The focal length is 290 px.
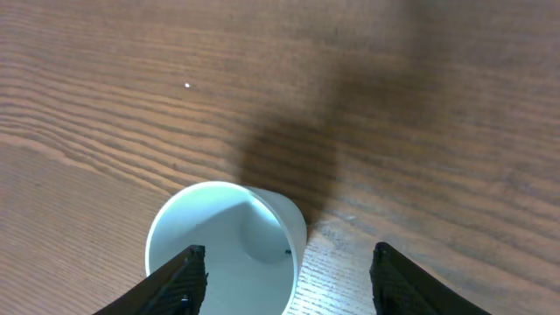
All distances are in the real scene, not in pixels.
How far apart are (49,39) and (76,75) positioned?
0.181 feet

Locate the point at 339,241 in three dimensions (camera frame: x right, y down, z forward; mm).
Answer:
(41, 59, 201)

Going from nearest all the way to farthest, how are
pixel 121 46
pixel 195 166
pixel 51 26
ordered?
1. pixel 195 166
2. pixel 121 46
3. pixel 51 26

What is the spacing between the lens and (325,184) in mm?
206

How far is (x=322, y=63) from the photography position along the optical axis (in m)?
0.21

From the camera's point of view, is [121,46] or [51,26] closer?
[121,46]

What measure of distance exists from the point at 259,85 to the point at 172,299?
0.584ft

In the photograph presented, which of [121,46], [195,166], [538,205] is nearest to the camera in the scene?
[538,205]

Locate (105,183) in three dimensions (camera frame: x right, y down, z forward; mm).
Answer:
(-160, 23, 255)

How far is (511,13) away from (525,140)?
83 millimetres

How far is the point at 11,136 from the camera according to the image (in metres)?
0.29

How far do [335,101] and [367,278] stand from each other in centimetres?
15.0

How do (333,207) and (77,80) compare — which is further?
(77,80)

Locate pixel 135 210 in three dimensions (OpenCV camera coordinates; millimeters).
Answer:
(-128, 45, 246)

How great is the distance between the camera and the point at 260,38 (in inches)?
8.90

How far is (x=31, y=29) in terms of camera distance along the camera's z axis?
0.957 feet

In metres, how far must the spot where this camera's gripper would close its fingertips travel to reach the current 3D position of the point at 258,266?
0.12

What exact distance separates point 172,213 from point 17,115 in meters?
0.27

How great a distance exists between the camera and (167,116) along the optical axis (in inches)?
9.59

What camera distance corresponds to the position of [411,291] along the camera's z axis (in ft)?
0.21

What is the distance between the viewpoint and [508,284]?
17.3cm

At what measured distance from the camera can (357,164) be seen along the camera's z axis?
20.1 centimetres

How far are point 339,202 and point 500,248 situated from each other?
0.10 m

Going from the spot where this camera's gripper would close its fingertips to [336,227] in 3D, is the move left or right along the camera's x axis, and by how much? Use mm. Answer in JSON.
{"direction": "right", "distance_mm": 39}

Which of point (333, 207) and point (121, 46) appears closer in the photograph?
point (333, 207)

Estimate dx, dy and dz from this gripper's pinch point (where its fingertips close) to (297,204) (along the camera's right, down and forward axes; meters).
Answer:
(0.012, 0.000, 0.116)

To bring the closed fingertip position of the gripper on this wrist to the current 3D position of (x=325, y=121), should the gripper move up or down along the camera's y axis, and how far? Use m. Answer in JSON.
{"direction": "up", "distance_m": 0.061}
